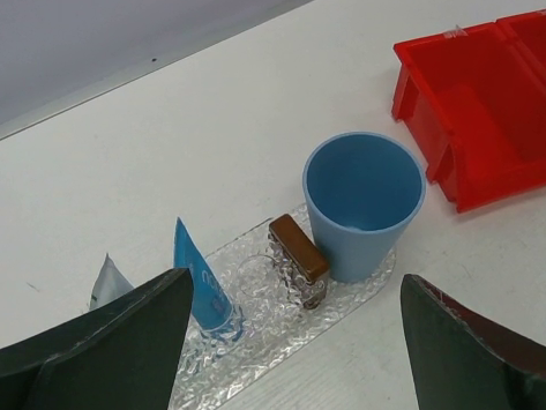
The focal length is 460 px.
Is the round blue cup left or right of the robot hand?
[A] right
[B] left
=> [A]
Looking down the gripper's axis, how far ahead of the tips is the round blue cup?
[A] 194 millimeters
[B] 380 millimeters
[C] 745 millimeters
=> [A]
